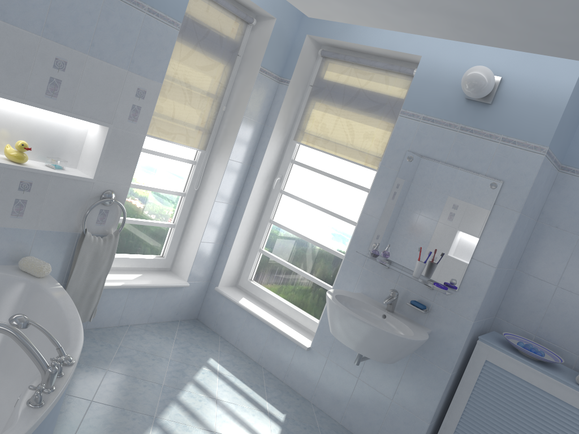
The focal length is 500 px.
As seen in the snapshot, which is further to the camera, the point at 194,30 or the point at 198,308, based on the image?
the point at 198,308

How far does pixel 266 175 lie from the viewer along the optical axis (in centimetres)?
397

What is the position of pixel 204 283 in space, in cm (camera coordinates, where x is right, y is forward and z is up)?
(-68, 403, -54)

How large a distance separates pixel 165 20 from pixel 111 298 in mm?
1814

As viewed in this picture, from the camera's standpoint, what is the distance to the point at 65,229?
9.62ft

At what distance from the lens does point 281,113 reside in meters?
3.85

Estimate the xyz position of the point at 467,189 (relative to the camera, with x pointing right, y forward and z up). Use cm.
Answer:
(104, 293, 16)

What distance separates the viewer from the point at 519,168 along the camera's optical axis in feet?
9.14

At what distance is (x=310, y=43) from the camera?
3807 mm

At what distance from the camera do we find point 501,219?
2.82 m

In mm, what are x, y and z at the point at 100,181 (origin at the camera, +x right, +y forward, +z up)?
(-1128, 2990, 211)

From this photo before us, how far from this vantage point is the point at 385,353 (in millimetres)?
2708

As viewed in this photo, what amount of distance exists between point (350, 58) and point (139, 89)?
1.55 meters

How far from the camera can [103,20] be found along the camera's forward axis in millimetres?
2662

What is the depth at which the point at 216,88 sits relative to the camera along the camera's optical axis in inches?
143

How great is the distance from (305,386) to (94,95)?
7.51 ft

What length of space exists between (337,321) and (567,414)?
1286 millimetres

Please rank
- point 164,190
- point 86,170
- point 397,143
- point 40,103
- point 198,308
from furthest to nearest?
1. point 198,308
2. point 164,190
3. point 397,143
4. point 86,170
5. point 40,103

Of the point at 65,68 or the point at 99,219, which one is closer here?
the point at 65,68

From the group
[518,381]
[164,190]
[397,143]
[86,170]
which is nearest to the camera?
[518,381]

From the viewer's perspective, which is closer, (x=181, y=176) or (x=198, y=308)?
(x=181, y=176)

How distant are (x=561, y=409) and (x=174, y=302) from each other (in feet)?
8.63

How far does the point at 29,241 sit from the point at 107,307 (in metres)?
0.78
